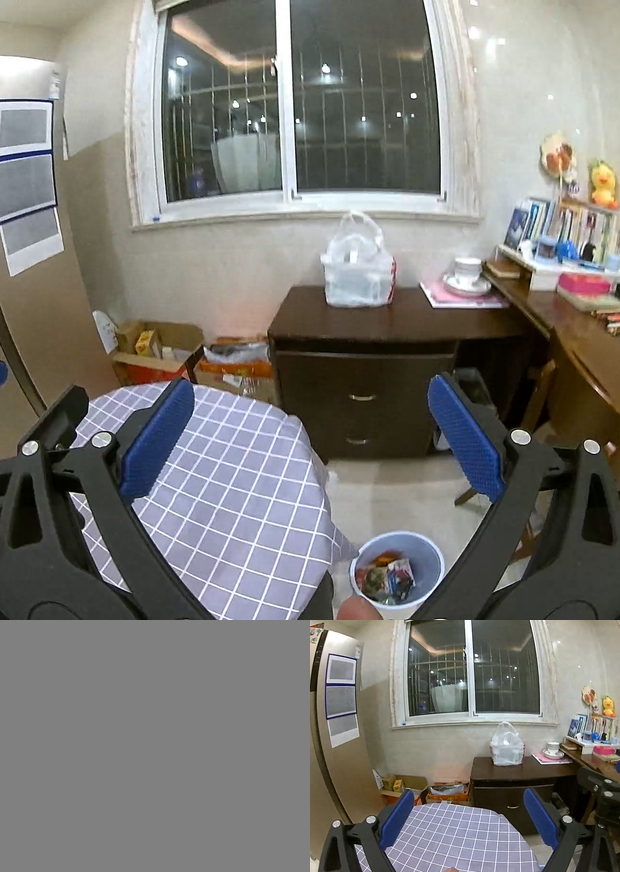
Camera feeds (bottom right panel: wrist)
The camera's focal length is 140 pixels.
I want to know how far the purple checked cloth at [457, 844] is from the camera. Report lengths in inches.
I'd say 13.4in.
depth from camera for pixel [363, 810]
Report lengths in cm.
Its depth is about 82.6cm.
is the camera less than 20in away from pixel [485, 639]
nope
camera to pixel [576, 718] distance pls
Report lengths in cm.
The depth is 98.7cm.
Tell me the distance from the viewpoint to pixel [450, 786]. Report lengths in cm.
I'd estimate 117.3cm.
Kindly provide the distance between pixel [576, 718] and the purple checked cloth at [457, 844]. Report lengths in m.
That's roughly 1.355m.
